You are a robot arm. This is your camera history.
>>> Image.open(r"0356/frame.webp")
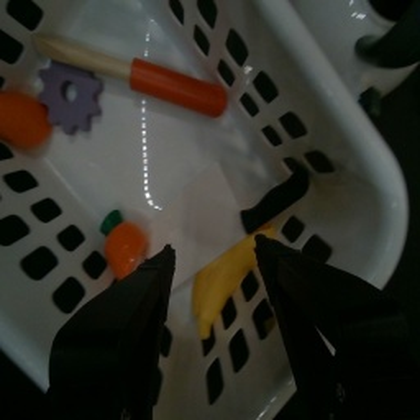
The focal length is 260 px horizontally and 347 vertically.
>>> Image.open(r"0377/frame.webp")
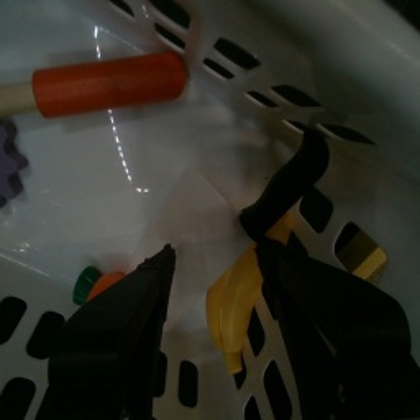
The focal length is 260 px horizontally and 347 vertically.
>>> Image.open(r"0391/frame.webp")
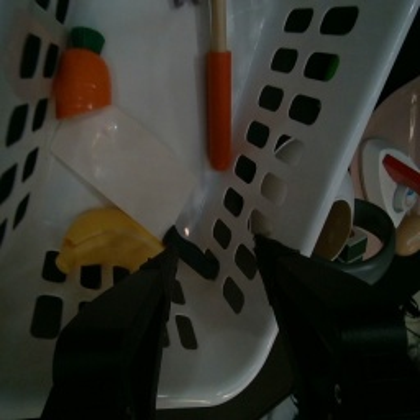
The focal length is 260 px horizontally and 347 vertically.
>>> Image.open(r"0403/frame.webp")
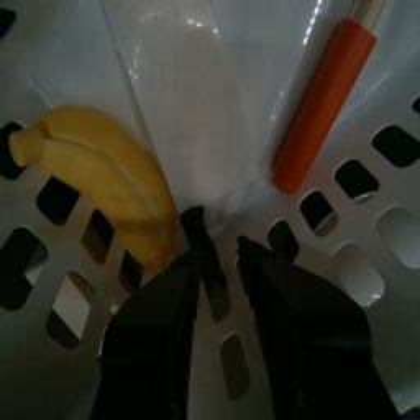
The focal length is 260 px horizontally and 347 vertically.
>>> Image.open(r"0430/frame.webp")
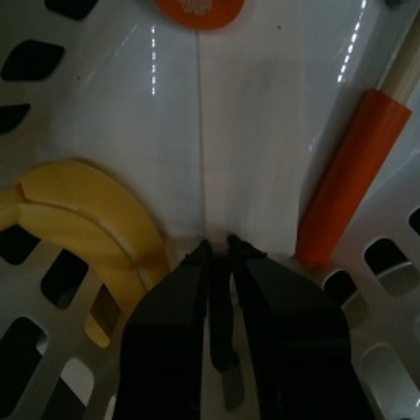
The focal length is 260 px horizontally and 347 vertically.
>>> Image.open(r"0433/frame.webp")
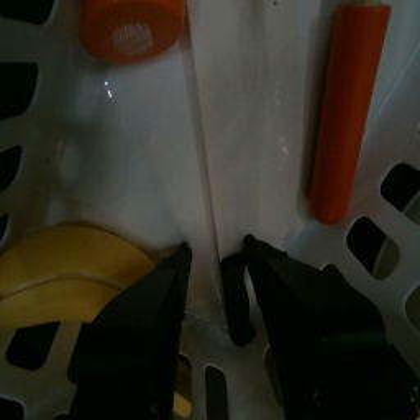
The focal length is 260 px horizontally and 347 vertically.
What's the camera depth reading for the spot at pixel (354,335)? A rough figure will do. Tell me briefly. About 7 cm.
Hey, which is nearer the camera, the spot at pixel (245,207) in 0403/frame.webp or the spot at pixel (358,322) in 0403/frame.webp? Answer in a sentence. The spot at pixel (358,322) in 0403/frame.webp sits closer.
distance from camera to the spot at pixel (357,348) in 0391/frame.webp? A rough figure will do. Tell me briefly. Depth: 7 cm.
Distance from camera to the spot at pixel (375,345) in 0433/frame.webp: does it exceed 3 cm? Yep.
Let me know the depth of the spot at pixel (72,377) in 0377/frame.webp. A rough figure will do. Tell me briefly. Roughly 7 cm from the viewpoint.
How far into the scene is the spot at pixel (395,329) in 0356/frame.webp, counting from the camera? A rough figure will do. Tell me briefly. About 7 cm from the camera.
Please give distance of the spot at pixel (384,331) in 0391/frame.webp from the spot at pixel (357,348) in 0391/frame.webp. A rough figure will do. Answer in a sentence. It comes to 1 cm.
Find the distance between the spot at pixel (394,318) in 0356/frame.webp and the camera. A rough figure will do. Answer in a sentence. Its depth is about 7 cm.
